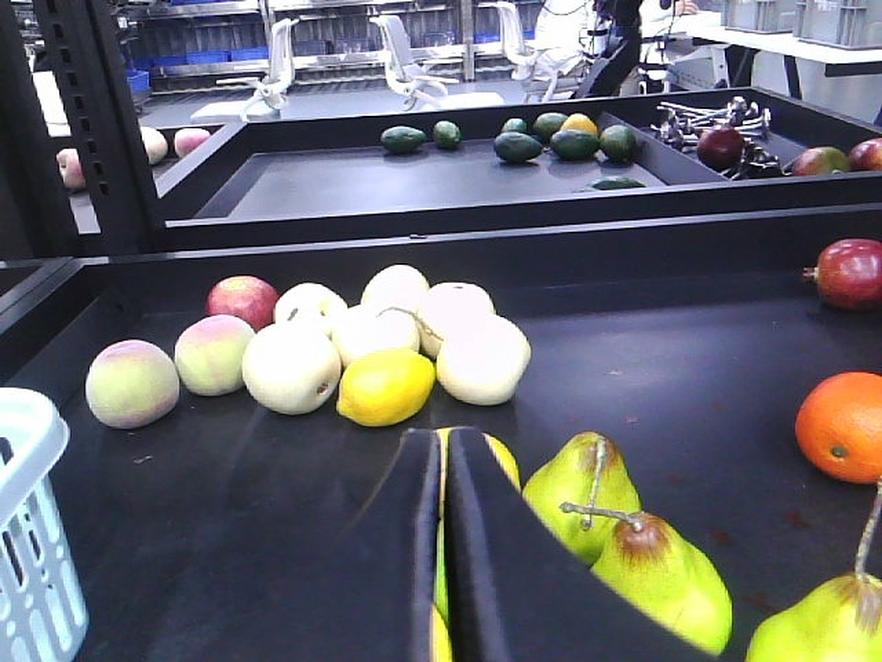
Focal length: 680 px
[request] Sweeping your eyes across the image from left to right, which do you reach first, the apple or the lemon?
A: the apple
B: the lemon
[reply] A
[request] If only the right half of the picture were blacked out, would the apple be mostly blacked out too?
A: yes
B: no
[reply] B
